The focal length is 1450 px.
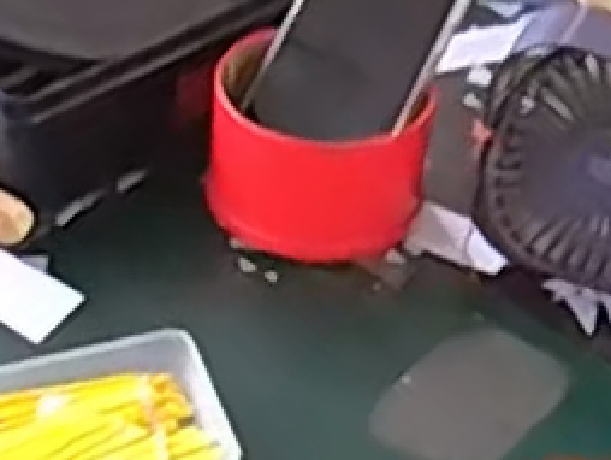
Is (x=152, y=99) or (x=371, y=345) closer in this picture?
(x=371, y=345)

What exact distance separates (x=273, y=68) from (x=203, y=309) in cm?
13.1

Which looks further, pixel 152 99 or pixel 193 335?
pixel 152 99

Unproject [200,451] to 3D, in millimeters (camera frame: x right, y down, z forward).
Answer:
(-42, 88, 573)

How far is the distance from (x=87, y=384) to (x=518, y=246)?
0.206 meters

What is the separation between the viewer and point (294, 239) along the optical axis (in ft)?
2.261

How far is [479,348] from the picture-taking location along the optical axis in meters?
0.643

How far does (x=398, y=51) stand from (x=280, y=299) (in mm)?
131

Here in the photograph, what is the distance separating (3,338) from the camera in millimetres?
635

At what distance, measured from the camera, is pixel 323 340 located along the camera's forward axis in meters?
0.639

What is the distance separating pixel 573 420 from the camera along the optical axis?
0.608 m

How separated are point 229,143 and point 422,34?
104 millimetres

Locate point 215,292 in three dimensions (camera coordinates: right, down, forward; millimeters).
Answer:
(-41, 29, 663)

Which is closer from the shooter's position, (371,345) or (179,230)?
(371,345)

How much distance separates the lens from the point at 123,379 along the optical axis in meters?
0.593

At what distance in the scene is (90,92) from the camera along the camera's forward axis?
0.668 metres

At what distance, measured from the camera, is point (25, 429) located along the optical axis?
0.574 metres

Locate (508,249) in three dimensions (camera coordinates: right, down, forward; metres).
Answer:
(0.093, 0.009, 0.663)

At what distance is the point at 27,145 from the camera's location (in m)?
0.662

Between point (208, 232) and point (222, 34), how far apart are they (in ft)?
0.317

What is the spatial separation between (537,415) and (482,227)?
0.100m
